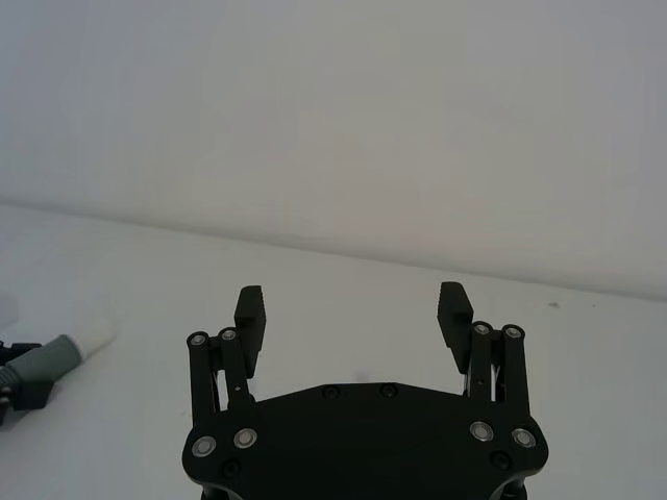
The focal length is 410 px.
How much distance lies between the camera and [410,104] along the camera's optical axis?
0.399 metres

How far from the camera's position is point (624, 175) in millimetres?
391

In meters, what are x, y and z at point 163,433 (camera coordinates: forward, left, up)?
(0.275, 0.117, -0.125)

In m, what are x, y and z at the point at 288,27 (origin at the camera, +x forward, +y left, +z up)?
(0.389, 0.045, 0.213)

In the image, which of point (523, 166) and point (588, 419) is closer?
point (588, 419)

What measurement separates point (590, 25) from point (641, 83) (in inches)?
2.74

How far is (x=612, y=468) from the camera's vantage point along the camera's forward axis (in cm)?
26.8

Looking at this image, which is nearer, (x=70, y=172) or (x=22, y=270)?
(x=22, y=270)

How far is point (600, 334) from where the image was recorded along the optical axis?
1.227 feet

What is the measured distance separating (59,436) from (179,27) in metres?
0.379

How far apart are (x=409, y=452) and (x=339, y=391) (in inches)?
1.01

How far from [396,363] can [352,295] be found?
9.3 cm

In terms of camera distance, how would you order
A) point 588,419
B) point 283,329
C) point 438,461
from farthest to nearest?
point 283,329
point 588,419
point 438,461

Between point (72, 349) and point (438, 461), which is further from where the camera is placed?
point (72, 349)

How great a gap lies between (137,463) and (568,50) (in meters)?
0.460

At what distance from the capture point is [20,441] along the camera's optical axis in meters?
0.267

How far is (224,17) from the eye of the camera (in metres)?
0.397

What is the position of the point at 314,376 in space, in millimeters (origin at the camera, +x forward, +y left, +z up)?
(322, 17, -100)

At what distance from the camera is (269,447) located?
103 millimetres

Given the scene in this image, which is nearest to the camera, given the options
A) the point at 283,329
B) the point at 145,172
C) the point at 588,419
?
the point at 588,419

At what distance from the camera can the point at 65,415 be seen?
0.929 feet

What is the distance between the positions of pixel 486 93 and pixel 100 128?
434mm

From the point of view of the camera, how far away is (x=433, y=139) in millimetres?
411
